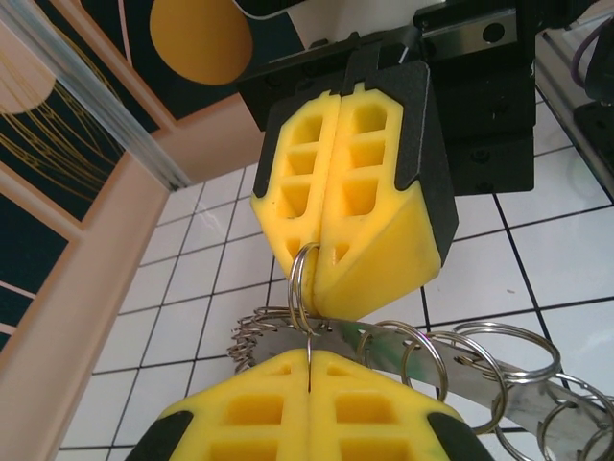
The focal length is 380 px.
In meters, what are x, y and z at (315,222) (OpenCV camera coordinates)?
(0.003, -0.003, 0.101)

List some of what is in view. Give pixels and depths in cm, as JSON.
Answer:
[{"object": "flat metal strip", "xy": [384, 351], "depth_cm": 10.8}]

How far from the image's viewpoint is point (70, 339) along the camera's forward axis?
59.7 cm

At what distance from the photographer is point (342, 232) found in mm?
96

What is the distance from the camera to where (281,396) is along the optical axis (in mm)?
71

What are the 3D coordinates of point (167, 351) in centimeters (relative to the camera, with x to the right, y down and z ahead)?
(-19.2, 16.6, 52.7)

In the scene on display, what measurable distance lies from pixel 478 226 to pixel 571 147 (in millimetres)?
149

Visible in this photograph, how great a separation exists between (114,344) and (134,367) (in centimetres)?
7.6

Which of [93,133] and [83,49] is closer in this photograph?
[83,49]

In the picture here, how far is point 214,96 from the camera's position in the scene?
73.5 cm

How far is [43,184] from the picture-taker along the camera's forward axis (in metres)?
0.617

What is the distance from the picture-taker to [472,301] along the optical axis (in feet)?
1.247

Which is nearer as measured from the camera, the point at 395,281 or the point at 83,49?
the point at 395,281

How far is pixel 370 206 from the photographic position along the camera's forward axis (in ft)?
0.338

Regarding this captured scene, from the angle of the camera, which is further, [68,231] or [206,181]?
[206,181]

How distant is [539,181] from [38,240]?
2.324 ft

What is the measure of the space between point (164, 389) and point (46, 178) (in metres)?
0.408

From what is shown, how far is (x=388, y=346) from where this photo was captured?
0.351 ft
